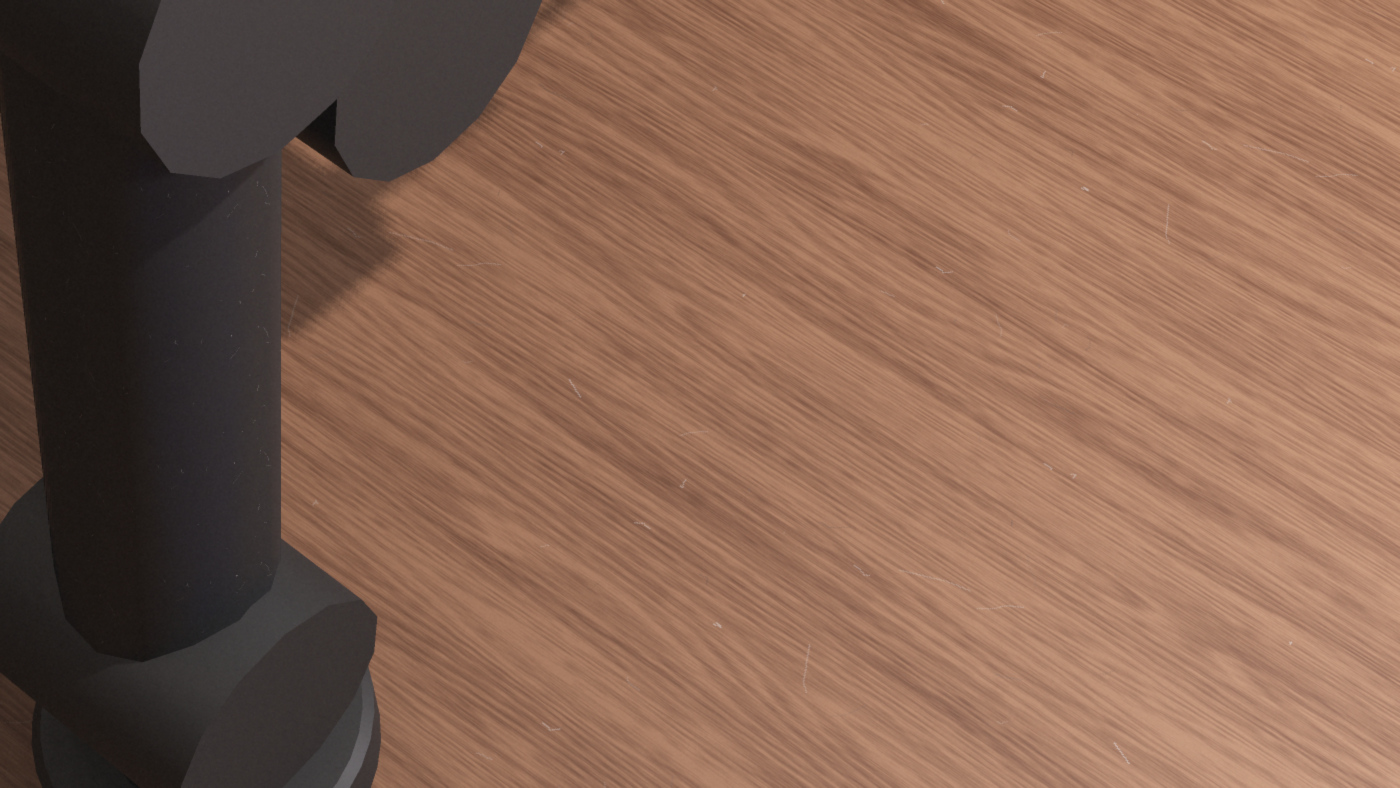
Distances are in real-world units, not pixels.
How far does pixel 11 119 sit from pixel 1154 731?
521 millimetres

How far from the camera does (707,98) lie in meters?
1.133

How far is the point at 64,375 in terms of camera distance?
2.369ft

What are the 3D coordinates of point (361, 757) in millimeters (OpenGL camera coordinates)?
(-126, -135, -929)

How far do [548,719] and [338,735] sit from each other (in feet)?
0.285

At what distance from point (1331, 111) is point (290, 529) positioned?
50.4 cm

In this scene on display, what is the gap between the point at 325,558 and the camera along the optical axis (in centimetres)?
100.8

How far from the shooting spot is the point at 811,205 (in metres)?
1.103

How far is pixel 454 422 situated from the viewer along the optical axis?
1.042 metres

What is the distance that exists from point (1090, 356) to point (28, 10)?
0.577 meters

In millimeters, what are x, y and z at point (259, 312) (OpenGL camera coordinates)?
(-128, 24, -723)

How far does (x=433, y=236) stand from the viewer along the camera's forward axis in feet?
3.579

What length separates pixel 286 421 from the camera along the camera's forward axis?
1041mm

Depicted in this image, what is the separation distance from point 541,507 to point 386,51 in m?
0.326

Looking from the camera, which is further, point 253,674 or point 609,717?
point 609,717

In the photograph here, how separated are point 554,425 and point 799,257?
13.5 centimetres

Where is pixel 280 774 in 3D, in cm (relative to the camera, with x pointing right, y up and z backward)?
(-14.9, -13.5, -88.8)

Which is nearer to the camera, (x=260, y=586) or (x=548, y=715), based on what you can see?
(x=260, y=586)

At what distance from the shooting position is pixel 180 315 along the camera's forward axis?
695mm

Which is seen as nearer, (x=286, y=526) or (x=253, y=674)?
(x=253, y=674)

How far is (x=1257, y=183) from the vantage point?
1.113 meters
